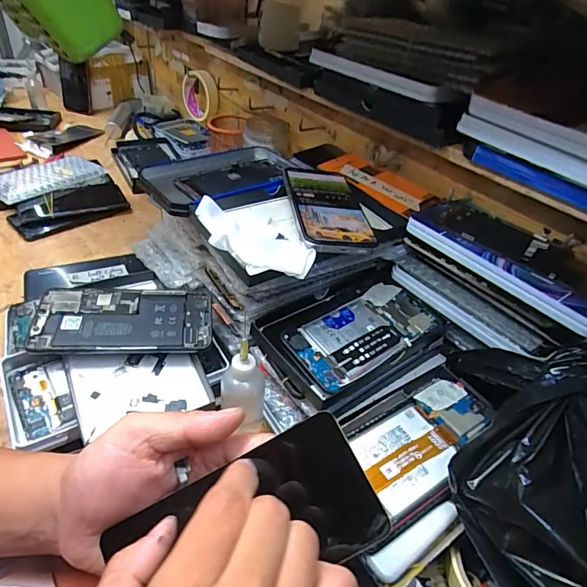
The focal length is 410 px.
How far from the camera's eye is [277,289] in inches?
15.53

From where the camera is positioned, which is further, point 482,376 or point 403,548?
point 482,376

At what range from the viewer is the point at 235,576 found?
0.168 meters

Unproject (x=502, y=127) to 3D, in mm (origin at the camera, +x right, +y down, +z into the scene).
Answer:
(164, -131, 331)

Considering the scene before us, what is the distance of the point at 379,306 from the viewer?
0.426m

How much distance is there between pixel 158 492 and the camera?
0.786 feet

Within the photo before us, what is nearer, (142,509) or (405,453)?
(142,509)

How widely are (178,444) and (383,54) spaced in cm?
38.2

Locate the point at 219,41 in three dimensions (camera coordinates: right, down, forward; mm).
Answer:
(-113, -384, 619)

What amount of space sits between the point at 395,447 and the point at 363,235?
6.98 inches

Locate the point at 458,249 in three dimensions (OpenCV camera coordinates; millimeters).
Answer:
(148, -40, 380)

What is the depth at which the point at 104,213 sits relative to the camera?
597mm

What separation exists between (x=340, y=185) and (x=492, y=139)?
147mm

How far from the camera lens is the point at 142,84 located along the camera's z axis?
38.47 inches

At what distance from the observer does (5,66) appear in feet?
3.099

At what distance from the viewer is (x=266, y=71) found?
568mm

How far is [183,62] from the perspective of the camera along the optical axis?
0.829 meters

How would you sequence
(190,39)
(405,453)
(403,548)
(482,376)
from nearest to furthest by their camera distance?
(403,548)
(405,453)
(482,376)
(190,39)

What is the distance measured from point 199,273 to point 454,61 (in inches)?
12.07

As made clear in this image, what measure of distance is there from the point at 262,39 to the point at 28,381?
0.532 meters

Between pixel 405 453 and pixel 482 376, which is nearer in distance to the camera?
pixel 405 453

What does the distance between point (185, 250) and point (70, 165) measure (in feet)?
1.206

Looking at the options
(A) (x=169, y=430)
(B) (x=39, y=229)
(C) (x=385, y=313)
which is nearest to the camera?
(A) (x=169, y=430)
